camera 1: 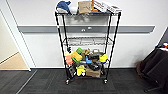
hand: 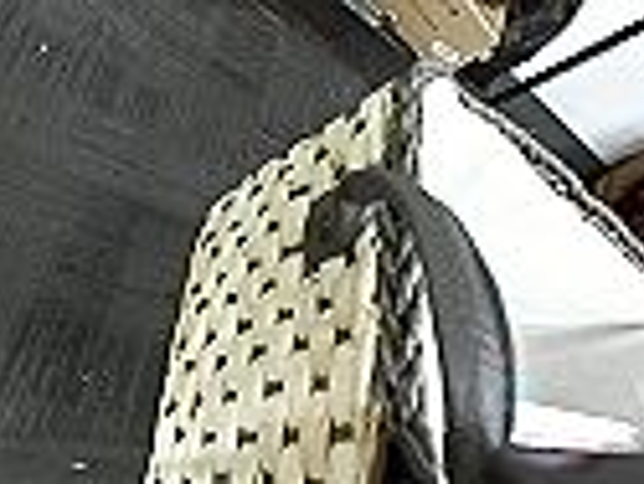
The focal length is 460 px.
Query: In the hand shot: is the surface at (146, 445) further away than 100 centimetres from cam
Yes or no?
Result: no
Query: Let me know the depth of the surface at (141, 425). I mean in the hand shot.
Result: ~65.2 centimetres
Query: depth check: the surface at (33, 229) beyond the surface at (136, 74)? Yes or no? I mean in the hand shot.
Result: no
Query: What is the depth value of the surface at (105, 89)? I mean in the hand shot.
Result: ~74.1 centimetres
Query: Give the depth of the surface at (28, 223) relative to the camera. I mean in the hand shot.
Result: ~62.9 centimetres
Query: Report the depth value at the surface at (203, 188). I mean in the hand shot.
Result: ~80.6 centimetres
